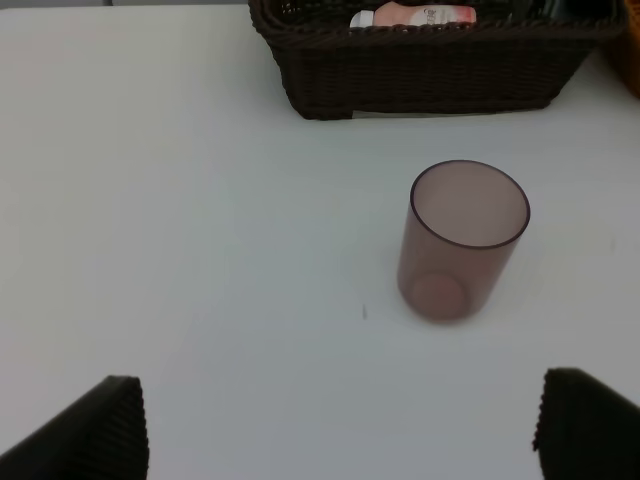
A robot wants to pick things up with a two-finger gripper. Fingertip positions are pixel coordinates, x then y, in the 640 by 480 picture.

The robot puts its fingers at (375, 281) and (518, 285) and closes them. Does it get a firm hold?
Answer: No

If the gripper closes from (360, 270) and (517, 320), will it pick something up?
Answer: No

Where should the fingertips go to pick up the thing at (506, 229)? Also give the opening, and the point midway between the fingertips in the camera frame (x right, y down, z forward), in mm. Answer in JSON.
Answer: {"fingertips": [[388, 208], [533, 256]], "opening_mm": 90, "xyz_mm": [81, -8, 368]}

